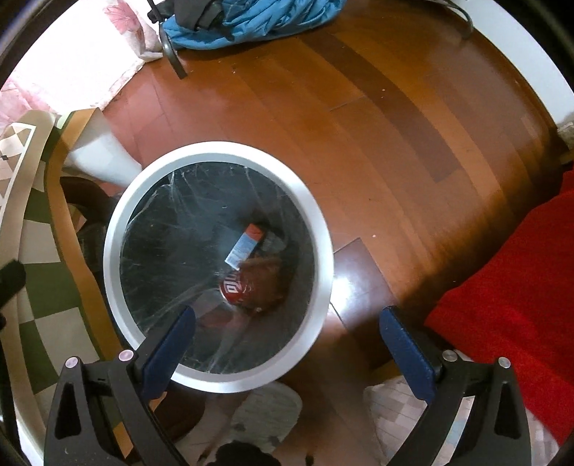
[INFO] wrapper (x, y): 269,284
